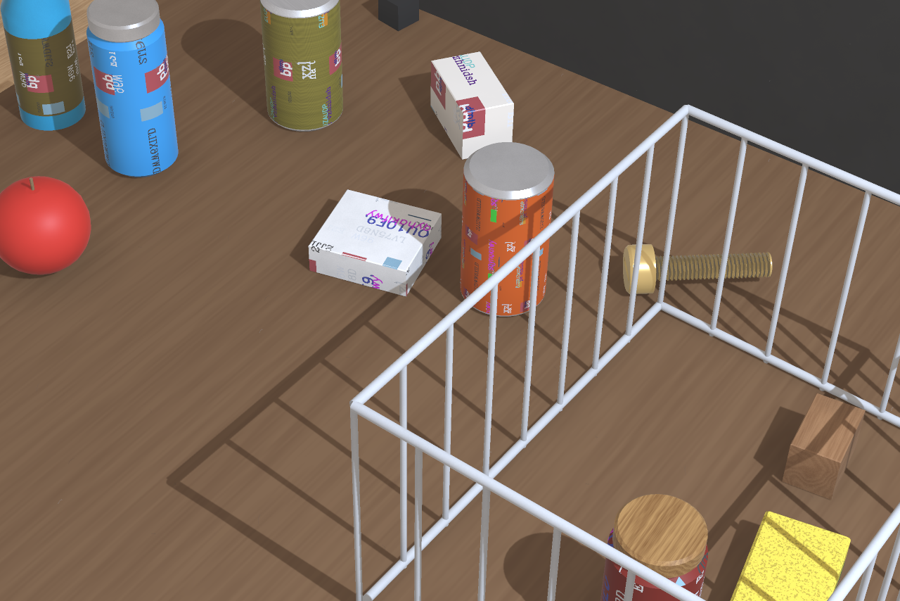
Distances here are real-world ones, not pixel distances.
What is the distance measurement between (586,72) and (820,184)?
51.3cm

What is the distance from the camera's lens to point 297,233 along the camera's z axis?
4.444 feet

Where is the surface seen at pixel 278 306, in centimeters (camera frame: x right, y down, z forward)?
(-13.1, 0.5, 129.1)

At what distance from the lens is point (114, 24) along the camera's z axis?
130.4 centimetres

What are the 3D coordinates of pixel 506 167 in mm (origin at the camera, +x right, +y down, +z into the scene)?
(41, -96, 1224)

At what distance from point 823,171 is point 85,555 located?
0.549 metres

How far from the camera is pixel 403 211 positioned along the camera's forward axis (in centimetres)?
133.6

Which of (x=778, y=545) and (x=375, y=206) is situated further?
(x=375, y=206)

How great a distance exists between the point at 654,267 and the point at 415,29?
0.415 metres

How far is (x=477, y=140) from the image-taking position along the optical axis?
1421 mm

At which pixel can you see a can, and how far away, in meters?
(505, 222), 1.218 meters

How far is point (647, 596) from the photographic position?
0.993m

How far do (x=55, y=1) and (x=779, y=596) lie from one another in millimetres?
754

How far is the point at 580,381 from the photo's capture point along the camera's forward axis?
1.227 meters

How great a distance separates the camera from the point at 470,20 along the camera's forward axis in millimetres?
1938

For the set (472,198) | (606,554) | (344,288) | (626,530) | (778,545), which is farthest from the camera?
(344,288)

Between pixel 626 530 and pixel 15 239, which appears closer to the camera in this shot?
pixel 626 530

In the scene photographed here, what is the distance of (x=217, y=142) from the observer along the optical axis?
144.2 cm
